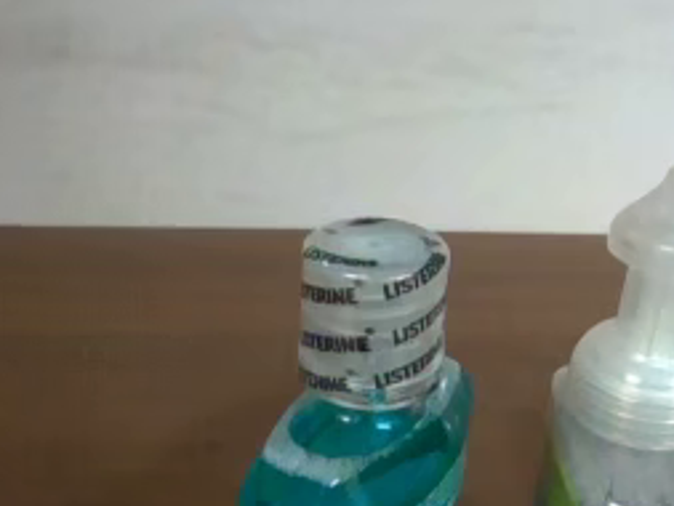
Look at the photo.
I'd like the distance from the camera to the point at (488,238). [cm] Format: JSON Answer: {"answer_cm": 62.9}
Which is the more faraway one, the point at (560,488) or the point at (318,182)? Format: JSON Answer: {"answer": "point at (318,182)"}
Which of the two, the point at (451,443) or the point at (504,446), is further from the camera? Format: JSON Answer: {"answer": "point at (504,446)"}
